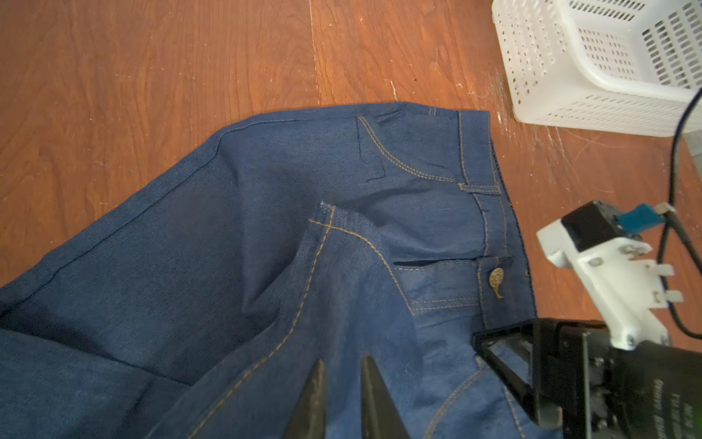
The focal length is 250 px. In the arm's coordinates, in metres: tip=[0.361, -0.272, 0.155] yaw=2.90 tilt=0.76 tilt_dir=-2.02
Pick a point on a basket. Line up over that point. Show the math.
Basket: at (608, 95)
Spot straight below the gripper: (313, 331)
Offset right in the picture ≈ 0.325 m
Offset up in the picture ≈ 0.233 m
Picture right, in the arm's axes = (cos(yaw), sin(yaw)) = (cos(2.90), sin(2.90)) = (-0.971, 0.239)
Picture up, in the arm's axes = (-sin(yaw), cos(yaw)) = (-0.239, -0.971)
Move = offset right · picture right + offset up · picture up = 0.325 · (-0.971, 0.239) + 0.233 · (-0.239, -0.971) = (-0.371, -0.149) m
Goal = tip + move = (0.361, -0.272) + (-0.371, -0.149) = (-0.010, -0.421) m
Distance to move = √((-0.371)² + (-0.149)²) = 0.400 m
Lined up already (within 0.02 m)? 0.400 ≥ 0.02, so no
